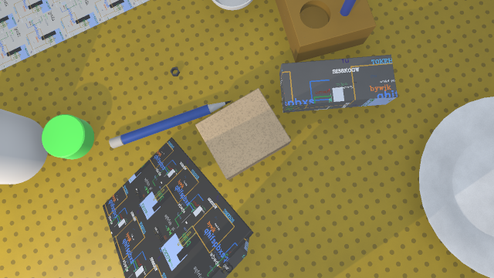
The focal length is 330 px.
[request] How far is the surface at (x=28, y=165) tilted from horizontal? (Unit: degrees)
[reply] 90
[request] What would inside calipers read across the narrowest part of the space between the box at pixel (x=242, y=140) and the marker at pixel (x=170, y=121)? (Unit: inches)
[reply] 0.4
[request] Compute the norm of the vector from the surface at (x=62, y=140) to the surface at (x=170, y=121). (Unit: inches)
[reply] 4.7
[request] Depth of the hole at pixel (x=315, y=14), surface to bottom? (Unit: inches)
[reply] 0.5
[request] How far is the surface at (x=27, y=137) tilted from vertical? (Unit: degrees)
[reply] 0
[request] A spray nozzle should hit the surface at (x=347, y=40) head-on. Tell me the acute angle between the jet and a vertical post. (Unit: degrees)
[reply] 90
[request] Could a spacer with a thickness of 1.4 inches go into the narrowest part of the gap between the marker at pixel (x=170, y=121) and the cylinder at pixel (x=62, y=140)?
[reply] No.
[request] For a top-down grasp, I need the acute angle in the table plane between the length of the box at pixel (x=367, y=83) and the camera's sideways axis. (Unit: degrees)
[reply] 4
